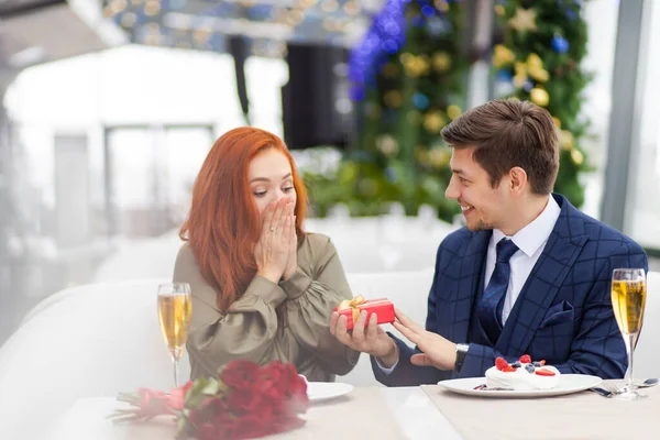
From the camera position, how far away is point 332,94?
7.41 meters

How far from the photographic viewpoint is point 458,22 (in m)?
5.35

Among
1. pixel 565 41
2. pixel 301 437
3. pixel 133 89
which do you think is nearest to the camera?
pixel 301 437

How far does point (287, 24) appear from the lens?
9.04 meters

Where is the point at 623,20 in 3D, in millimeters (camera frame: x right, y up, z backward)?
(1401, 954, -3607)

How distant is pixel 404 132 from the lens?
573 cm

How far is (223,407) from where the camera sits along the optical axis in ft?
3.72

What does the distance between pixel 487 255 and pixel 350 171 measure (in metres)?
4.15

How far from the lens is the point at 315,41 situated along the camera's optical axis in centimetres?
816

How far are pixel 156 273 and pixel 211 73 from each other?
6917 mm

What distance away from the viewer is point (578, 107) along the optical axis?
11.7ft

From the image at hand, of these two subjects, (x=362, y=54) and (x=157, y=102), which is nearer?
(x=362, y=54)

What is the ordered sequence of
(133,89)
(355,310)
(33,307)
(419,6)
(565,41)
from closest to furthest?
(355,310)
(33,307)
(565,41)
(419,6)
(133,89)

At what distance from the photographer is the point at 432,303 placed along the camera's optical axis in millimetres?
1999

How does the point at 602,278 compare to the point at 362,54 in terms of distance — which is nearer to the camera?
the point at 602,278

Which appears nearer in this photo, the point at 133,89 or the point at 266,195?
the point at 266,195

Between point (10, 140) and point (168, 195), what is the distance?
131 inches

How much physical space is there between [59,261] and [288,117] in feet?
8.26

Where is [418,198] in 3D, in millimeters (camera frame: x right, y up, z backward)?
(610, 148, -5199)

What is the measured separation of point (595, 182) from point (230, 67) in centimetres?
735

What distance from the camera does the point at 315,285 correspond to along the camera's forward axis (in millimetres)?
1728

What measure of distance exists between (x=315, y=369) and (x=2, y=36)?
183 inches

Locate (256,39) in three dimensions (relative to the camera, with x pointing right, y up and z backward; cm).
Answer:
(-91, 226, -942)
